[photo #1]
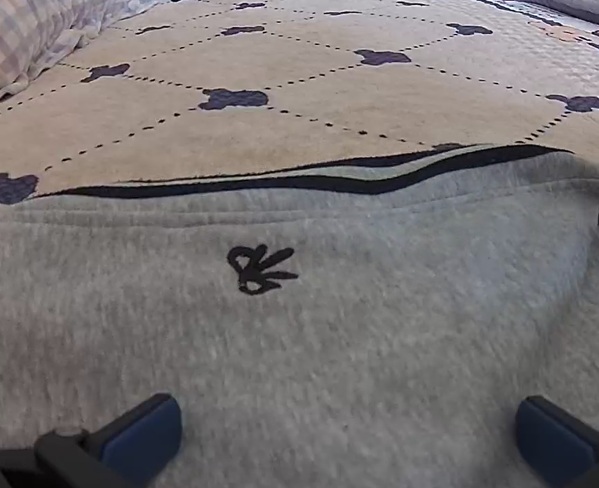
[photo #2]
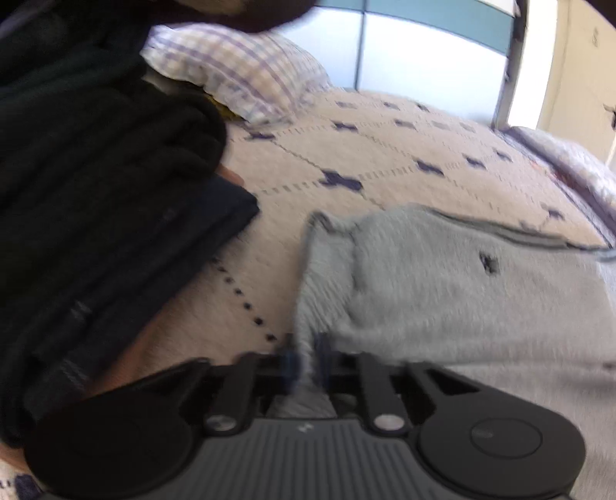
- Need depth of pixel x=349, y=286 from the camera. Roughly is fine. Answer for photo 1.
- 18 centimeters
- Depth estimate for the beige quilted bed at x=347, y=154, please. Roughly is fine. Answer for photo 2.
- 46 centimeters
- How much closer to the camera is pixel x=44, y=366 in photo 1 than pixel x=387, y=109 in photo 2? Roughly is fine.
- 65 centimeters
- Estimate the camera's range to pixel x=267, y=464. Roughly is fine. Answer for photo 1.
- 13 centimeters
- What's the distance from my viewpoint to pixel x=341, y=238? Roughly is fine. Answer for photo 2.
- 22 centimeters
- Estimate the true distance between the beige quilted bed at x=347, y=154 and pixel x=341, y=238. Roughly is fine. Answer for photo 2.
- 30 centimeters
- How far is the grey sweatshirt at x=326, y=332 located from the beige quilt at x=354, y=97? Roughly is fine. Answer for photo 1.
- 30 centimeters
